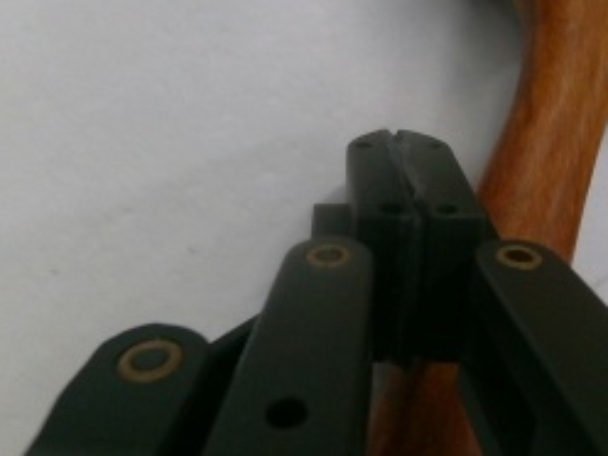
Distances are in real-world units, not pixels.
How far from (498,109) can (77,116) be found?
0.287 feet

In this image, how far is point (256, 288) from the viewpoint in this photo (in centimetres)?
10.9

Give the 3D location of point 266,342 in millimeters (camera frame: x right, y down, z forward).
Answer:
(-4, 13, 64)

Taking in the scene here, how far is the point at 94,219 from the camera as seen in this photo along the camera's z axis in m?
0.108

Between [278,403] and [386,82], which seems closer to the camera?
[278,403]

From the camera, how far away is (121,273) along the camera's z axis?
0.108m

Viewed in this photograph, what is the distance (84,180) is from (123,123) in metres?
0.013

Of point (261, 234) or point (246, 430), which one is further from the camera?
point (261, 234)

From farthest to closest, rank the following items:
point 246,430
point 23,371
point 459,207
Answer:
point 23,371 > point 459,207 > point 246,430

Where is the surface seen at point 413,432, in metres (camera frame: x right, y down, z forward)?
(0.018, 0.034, 0.086)

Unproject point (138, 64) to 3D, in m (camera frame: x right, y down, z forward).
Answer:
(-0.033, -0.033, 0.111)

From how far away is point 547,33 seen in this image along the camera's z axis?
8.7 cm

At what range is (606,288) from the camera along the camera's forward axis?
0.367 feet

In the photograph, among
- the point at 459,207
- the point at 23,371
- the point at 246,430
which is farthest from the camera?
the point at 23,371

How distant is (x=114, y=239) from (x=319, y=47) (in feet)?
0.187

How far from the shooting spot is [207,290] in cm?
10.8

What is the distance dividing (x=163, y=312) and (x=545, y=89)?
82 millimetres

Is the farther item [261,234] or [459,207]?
[261,234]

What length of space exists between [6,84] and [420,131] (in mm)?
83

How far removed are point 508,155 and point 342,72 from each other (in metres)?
0.040

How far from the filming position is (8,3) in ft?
0.362

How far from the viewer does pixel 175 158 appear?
4.32 inches

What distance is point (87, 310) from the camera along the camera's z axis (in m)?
0.107
